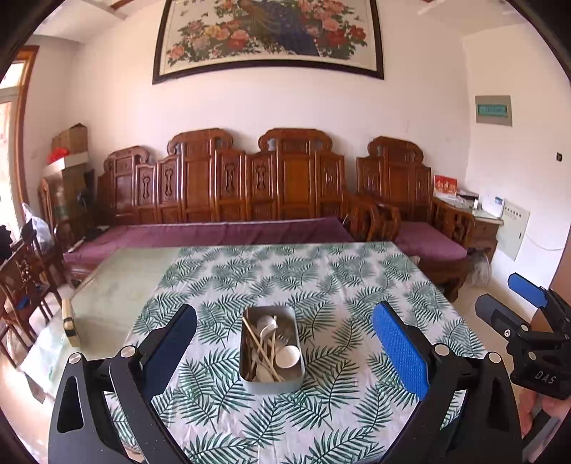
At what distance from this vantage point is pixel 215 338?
47.8 centimetres

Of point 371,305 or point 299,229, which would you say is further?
point 299,229

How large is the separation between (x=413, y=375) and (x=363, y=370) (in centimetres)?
41.1

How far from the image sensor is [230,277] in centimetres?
71.5

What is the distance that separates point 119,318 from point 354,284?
0.753 m

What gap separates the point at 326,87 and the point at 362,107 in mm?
309

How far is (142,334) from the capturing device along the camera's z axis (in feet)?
1.484

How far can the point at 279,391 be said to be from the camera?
1.137 feet

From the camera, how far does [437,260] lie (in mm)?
1049

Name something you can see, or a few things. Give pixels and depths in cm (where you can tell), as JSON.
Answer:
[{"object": "carved wooden sofa", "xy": [250, 186], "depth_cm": 148.6}, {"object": "grey metal tray", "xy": [271, 386], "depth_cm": 33.5}, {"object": "glass table", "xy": [118, 286]}, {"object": "side cabinet", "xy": [482, 228]}, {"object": "leaf-print tablecloth", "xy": [321, 282], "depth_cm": 69.1}]

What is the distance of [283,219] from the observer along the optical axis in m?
1.541

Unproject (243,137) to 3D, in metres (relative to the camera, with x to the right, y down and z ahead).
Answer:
(-0.300, -0.762, 1.434)

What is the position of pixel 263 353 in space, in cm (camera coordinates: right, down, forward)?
(-4.4, 22.8, 41.2)

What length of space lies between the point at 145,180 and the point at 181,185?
33.8cm

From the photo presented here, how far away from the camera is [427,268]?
1.056 meters

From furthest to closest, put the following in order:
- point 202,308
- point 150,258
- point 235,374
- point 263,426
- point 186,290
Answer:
point 150,258
point 186,290
point 202,308
point 235,374
point 263,426

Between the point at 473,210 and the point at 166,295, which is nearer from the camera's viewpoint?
the point at 166,295

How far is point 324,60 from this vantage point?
1.180m
